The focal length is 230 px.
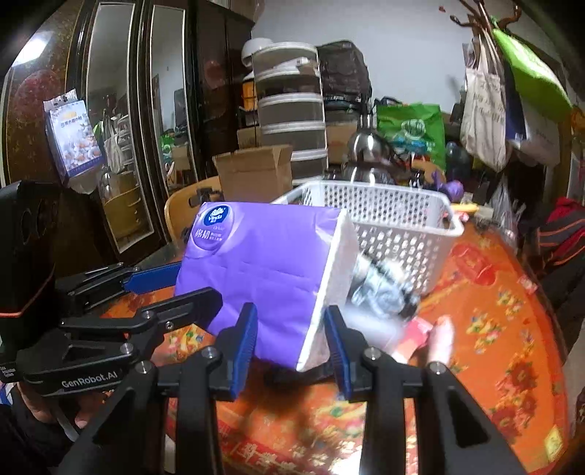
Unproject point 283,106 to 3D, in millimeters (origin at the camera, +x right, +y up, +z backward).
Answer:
(-19, 462, -612)

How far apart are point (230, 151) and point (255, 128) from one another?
0.211 meters

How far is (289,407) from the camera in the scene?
0.195m

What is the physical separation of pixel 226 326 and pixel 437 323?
8.88 inches

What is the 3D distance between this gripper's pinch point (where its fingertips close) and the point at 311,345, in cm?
2.6

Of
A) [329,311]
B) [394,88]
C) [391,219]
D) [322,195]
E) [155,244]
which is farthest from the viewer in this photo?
[394,88]

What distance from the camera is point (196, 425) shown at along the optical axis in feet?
0.146

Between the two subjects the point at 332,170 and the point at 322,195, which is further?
the point at 332,170

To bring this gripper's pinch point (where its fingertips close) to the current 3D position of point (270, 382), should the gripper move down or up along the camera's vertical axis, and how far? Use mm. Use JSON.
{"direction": "down", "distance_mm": 114}

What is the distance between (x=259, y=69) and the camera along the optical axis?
0.579 metres

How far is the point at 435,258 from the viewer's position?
26.1 cm

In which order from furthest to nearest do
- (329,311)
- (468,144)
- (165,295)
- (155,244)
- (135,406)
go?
(155,244)
(468,144)
(165,295)
(329,311)
(135,406)

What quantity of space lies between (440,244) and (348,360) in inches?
9.88

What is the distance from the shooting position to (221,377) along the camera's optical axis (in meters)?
0.068

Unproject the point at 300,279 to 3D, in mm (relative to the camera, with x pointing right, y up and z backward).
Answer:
(6, -15, -118)

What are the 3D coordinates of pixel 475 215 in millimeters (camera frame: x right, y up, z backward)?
(590, 111, -524)

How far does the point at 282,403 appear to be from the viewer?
200 mm

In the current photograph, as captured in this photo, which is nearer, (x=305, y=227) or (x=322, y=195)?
(x=305, y=227)

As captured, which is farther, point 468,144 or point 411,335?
point 468,144

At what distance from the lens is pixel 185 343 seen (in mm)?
278

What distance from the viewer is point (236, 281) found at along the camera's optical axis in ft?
0.440

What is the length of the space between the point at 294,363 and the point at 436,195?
16.94 inches

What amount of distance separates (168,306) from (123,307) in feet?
1.206

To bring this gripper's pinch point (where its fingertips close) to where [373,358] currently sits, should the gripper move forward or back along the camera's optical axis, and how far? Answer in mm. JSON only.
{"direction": "back", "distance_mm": 56}

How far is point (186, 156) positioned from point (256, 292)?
5.553ft

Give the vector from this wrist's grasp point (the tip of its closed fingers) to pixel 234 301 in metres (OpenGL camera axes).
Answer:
(-0.034, 0.005, -0.002)

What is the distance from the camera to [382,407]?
0.167ft
